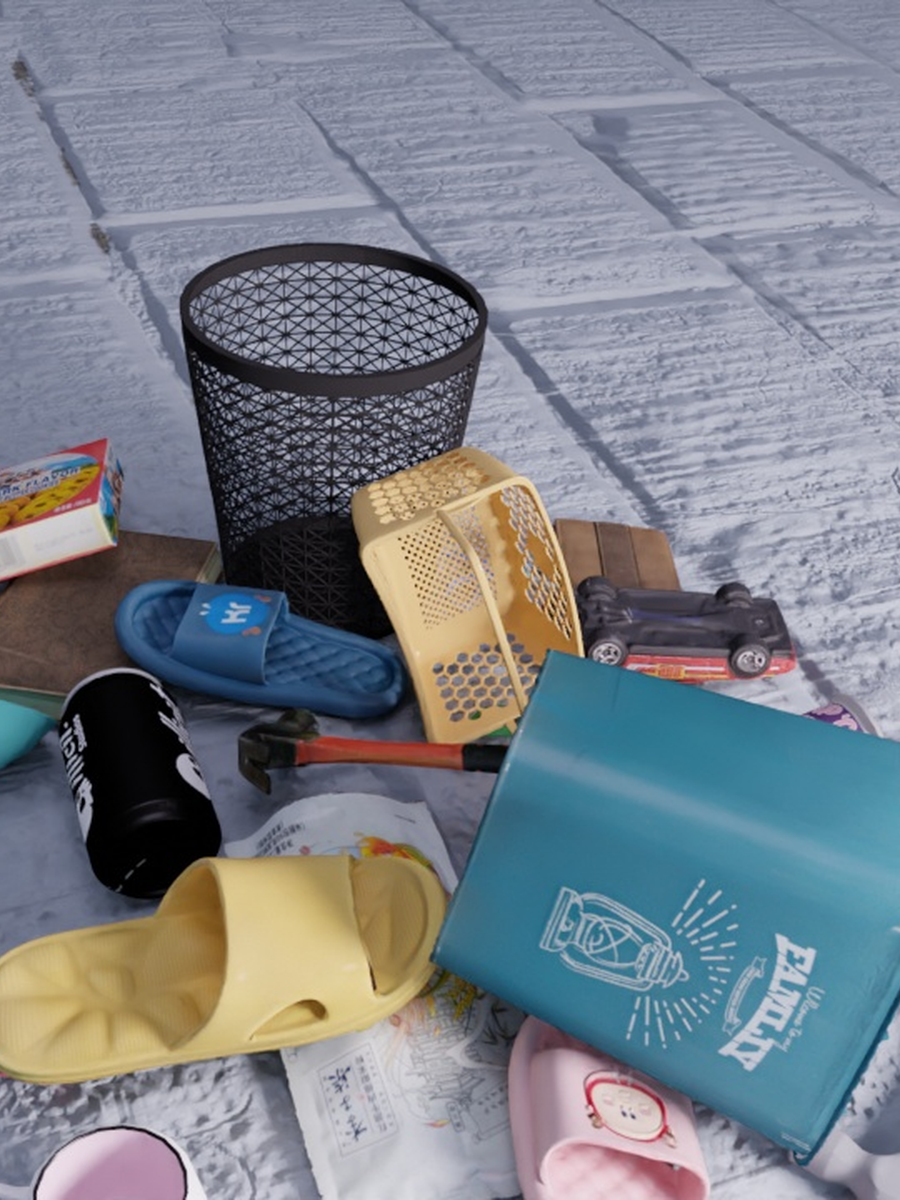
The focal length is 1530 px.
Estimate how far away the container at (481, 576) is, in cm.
103.8
